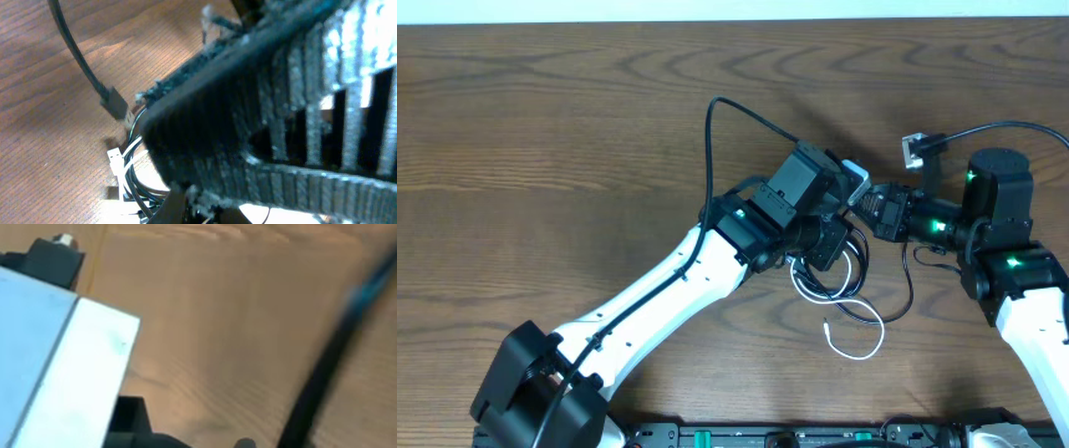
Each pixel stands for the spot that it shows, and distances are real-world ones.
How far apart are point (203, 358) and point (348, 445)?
229mm

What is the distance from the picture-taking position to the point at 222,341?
1.667 feet

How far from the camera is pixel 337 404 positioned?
35.4 centimetres

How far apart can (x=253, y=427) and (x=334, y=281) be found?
147 millimetres

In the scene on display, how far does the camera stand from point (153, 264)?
70.8cm

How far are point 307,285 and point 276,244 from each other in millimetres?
72

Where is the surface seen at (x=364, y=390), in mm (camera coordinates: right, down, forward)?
(116, 38, 334)

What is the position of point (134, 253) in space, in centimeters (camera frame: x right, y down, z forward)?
(-9.7, -12.9, 78.5)

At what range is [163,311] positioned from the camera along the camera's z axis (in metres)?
0.647

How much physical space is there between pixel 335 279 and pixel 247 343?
121mm

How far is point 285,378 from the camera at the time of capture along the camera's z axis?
41.0 cm

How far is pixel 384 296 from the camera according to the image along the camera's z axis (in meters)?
0.332

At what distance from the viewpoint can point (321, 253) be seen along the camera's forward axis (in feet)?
1.308

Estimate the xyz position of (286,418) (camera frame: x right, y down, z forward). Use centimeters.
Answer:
(7.0, 6.4, 38.6)

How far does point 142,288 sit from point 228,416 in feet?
1.020

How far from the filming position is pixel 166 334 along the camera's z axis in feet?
2.048

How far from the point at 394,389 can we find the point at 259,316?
17.3cm

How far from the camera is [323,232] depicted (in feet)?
1.318
